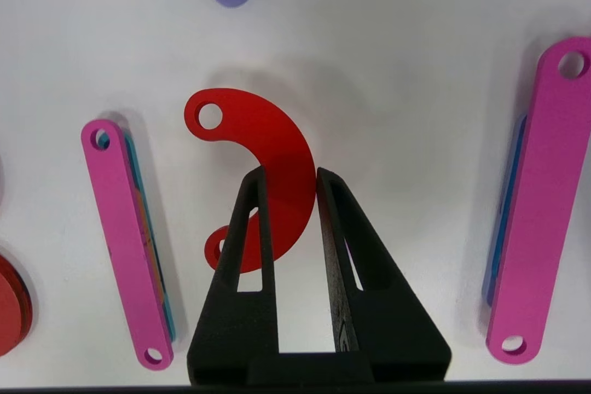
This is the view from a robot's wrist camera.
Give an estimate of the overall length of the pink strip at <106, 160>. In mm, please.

130 mm

